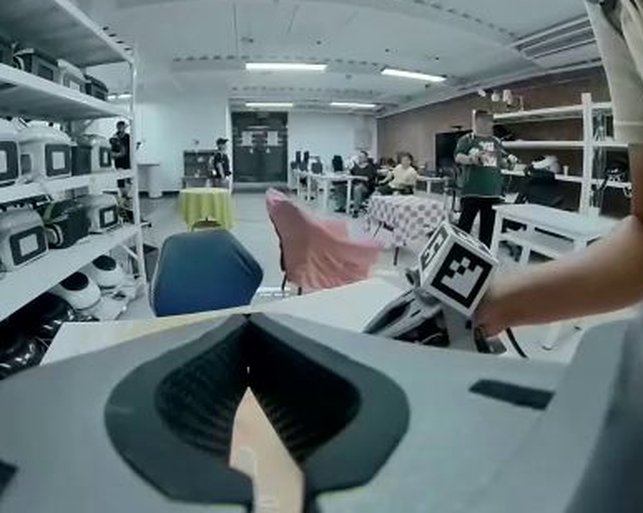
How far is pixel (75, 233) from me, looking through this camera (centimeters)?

About 97 cm

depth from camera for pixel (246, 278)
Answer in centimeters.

About 101 cm

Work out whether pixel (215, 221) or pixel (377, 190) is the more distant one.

Pixel (377, 190)

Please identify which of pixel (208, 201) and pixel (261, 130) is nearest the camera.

Pixel (208, 201)

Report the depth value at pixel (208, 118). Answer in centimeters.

About 397 cm

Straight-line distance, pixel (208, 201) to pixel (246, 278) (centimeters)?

About 191 cm

